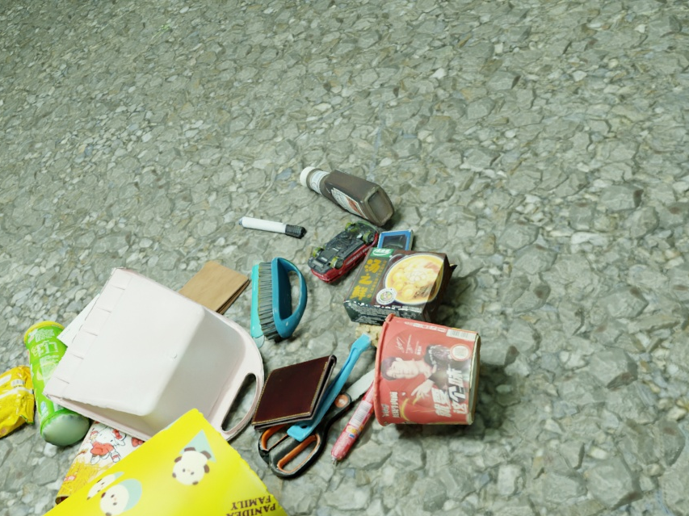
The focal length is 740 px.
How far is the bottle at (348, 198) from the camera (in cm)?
117.5
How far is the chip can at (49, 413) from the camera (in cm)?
116.2
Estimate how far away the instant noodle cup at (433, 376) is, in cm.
88.3
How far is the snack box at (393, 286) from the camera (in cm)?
98.4
